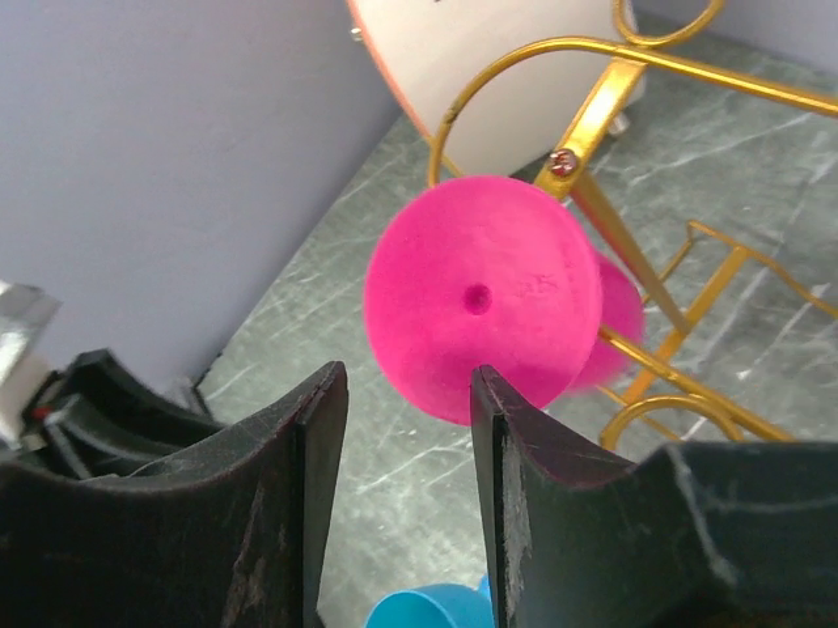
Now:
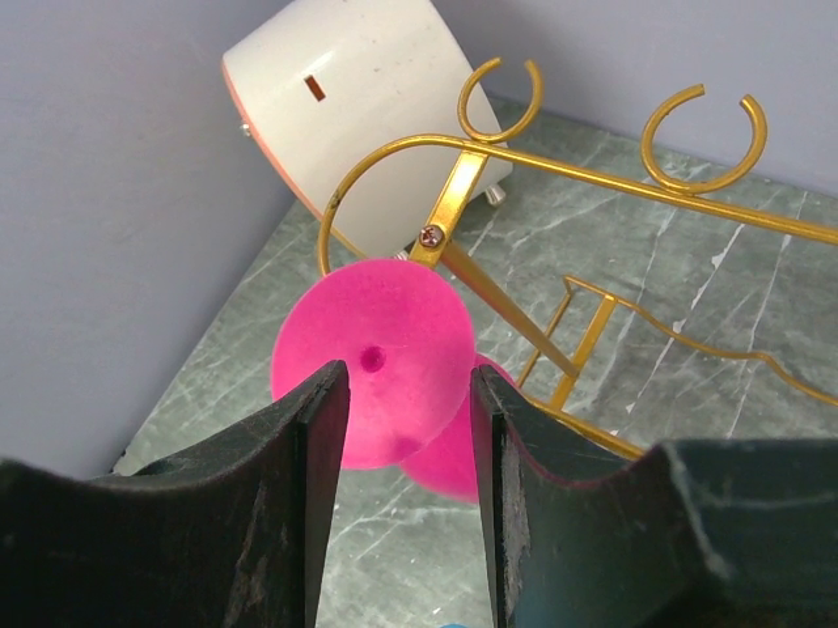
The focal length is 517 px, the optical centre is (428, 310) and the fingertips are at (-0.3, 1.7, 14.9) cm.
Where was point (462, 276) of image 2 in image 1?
[587, 210]
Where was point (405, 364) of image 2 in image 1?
[513, 307]
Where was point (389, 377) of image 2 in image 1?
[494, 320]
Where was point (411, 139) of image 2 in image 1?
[551, 42]
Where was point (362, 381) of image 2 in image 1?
[464, 322]
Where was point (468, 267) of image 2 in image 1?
[595, 200]
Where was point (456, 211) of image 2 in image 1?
[596, 133]
